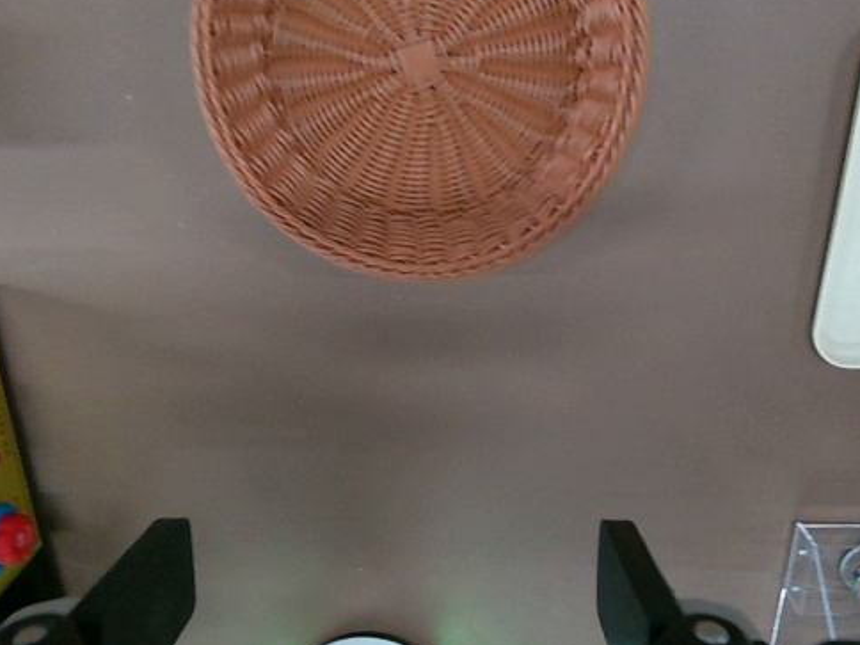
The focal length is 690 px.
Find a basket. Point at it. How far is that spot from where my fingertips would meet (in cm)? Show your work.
Where the fingertips would meet: pixel (401, 530), depth ≈ 16.3 cm
Basket: pixel (422, 43), depth ≈ 48.0 cm
Forward = object depth - fingertip depth = 48.0 - 16.3 = 31.7 cm
Right of the fingertips ≈ -0.9 cm
Down from the fingertips ≈ -23.8 cm
Total distance = √(forward² + right² + down²) = √(31.7² + (-0.9)² + (-23.8)²) = 39.7 cm
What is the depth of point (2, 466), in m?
0.578
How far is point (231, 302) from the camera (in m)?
0.563
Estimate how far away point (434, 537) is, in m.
0.638
